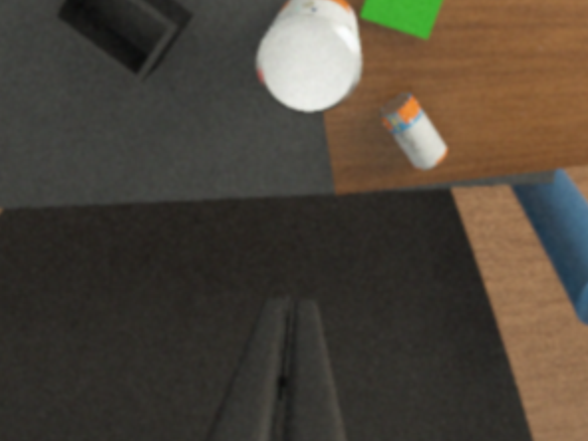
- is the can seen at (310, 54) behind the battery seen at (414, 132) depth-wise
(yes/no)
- No.
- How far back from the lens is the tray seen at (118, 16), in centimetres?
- 42.7 centimetres.
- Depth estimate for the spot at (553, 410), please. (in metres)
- 1.865 metres.
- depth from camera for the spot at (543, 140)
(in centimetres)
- 45.8 centimetres.
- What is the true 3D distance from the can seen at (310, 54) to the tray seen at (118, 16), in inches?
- 8.4 inches.
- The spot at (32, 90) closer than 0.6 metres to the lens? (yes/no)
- Yes.
